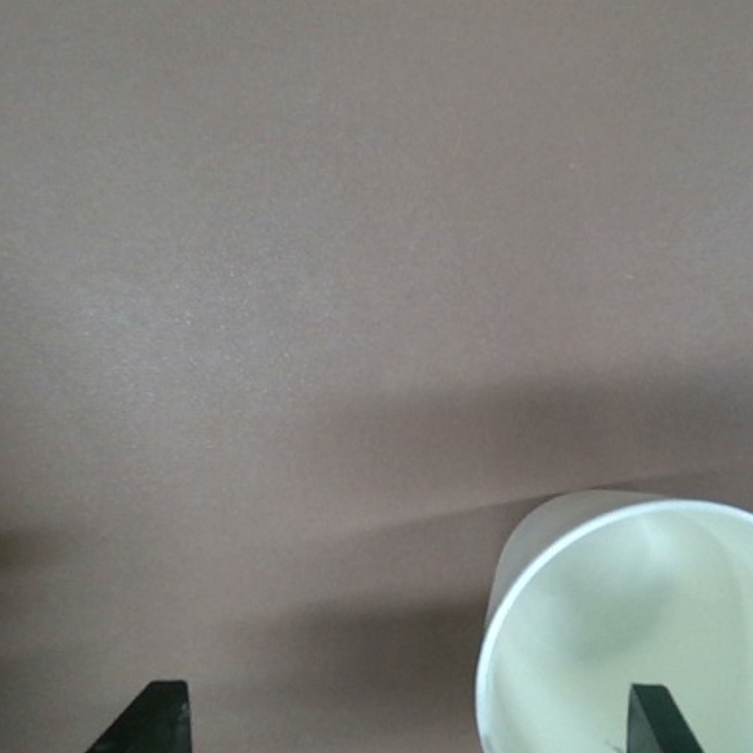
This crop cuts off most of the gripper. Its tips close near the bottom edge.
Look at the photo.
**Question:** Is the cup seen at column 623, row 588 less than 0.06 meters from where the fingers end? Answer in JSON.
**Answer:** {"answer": false}

